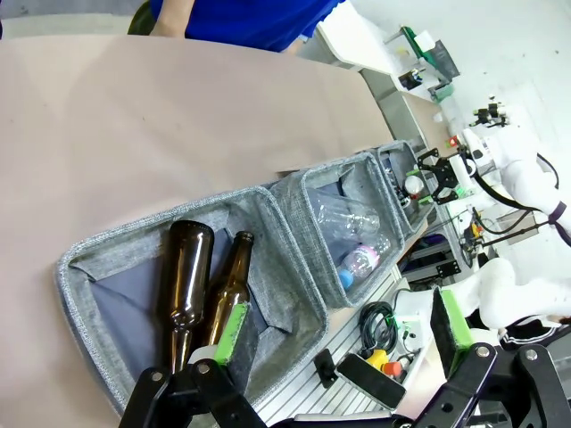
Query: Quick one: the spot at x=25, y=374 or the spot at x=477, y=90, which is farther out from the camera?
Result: The spot at x=477, y=90 is further.
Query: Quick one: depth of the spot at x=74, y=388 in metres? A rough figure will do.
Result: The spot at x=74, y=388 sits about 0.25 meters away.
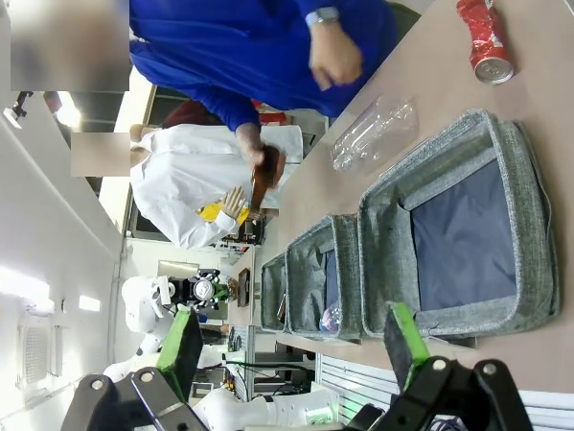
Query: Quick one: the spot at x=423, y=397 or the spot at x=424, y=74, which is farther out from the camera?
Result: The spot at x=424, y=74 is further.
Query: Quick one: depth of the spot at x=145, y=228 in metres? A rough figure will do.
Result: The spot at x=145, y=228 sits about 5.32 meters away.
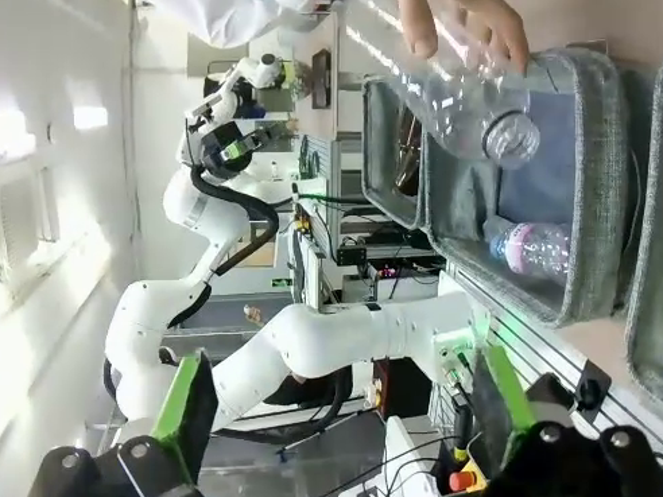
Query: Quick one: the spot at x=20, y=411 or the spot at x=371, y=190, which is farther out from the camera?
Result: The spot at x=20, y=411 is further.
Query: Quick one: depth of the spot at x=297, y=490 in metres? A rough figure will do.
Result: The spot at x=297, y=490 sits about 2.84 meters away.
